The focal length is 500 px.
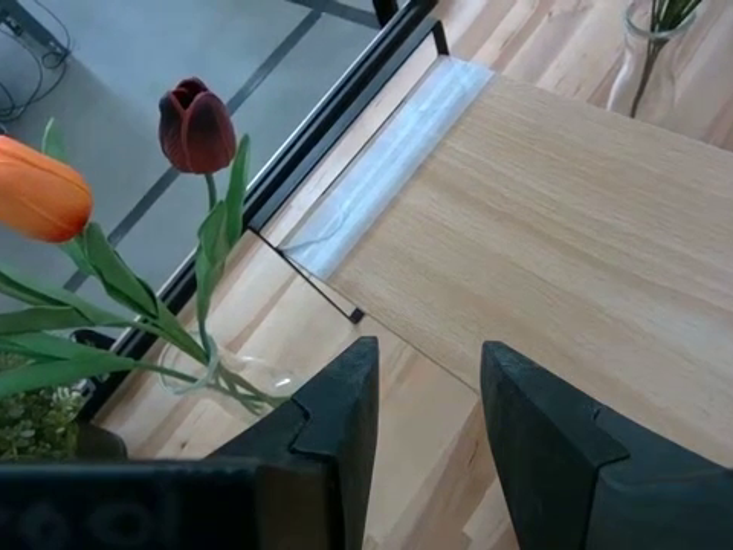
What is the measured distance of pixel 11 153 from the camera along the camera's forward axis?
0.622 feet

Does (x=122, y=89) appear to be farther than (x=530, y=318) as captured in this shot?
Yes

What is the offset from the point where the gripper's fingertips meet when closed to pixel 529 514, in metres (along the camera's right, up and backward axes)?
(0.012, -0.021, 0.027)

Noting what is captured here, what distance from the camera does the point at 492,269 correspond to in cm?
29.1

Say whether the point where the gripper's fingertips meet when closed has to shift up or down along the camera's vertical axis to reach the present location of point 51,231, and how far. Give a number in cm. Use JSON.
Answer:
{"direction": "up", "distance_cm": 3.7}

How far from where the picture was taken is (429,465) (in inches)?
15.51

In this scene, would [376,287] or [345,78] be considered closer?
[376,287]

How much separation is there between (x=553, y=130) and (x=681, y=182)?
0.276 feet

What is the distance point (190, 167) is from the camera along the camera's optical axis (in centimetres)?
22.1

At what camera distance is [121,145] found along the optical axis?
217.6cm

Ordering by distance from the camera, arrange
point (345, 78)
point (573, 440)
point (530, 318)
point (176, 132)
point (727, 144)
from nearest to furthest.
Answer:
1. point (573, 440)
2. point (176, 132)
3. point (530, 318)
4. point (727, 144)
5. point (345, 78)

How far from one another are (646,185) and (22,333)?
1.185 feet

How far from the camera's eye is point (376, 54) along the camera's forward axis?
0.605 meters

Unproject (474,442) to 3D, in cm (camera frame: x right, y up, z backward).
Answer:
(8.6, -13.4, -39.0)

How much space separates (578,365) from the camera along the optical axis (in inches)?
9.90

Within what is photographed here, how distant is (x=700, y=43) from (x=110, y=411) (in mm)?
708

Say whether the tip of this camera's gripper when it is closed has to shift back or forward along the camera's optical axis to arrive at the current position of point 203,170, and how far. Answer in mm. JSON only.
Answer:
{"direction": "forward", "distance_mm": 118}

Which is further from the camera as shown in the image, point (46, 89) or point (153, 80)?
point (46, 89)

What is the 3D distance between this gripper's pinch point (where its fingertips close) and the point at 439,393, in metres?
0.321

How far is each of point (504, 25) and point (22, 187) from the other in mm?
545

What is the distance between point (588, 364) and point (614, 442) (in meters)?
0.206

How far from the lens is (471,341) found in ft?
0.907

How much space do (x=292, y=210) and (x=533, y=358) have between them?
0.642 feet

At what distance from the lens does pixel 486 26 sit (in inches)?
22.81

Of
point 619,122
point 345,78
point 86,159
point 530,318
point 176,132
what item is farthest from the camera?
point 86,159

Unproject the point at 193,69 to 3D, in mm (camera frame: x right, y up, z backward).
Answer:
(-766, 912, -2232)

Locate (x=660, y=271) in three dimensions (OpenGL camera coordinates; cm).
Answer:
(15.8, 0.2, -25.7)
